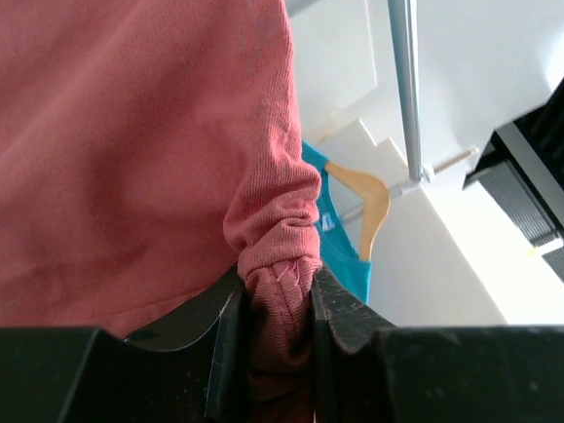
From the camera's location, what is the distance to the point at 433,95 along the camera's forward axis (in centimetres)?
101.3

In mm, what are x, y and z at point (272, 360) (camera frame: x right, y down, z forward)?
(-3, 42, 107)

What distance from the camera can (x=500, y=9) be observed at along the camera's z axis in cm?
82.8

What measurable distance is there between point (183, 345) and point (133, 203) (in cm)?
12.5

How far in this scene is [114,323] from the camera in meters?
0.16

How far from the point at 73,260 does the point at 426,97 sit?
1.01m

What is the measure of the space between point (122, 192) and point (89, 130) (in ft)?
0.10

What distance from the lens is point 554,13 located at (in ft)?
3.11

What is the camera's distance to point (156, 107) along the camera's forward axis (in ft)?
0.54

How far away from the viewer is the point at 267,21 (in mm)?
137

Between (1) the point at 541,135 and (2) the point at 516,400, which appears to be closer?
(2) the point at 516,400

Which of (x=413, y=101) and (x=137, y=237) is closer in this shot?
(x=137, y=237)

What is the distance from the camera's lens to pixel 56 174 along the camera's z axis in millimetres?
170

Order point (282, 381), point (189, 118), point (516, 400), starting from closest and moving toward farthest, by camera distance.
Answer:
point (516, 400) → point (282, 381) → point (189, 118)

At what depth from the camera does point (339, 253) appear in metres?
0.63

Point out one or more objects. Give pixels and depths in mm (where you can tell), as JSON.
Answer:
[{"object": "rail", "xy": [405, 68], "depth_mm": 344}, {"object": "wooden hanger", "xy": [371, 200]}, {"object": "teal shirt", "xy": [337, 244], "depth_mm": 642}]

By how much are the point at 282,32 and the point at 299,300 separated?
0.09m

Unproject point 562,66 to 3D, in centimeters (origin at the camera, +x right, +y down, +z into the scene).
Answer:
(95.7, -49.4, 126.4)
